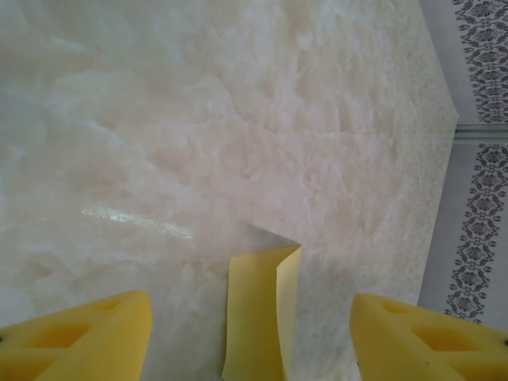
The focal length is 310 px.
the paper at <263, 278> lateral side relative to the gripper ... right
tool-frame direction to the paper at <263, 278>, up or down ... down
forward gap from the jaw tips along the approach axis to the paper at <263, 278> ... 0.13 m
